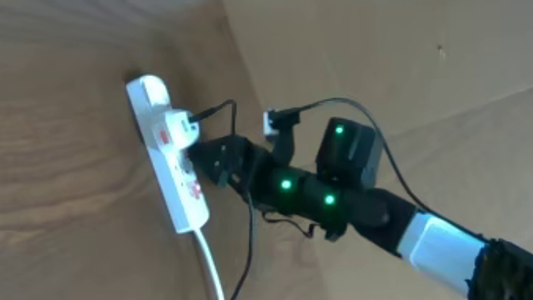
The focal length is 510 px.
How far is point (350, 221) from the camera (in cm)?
55.5
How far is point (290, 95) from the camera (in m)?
1.012
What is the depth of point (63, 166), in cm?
51.8
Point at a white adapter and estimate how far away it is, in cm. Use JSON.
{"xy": [167, 130], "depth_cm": 63.1}
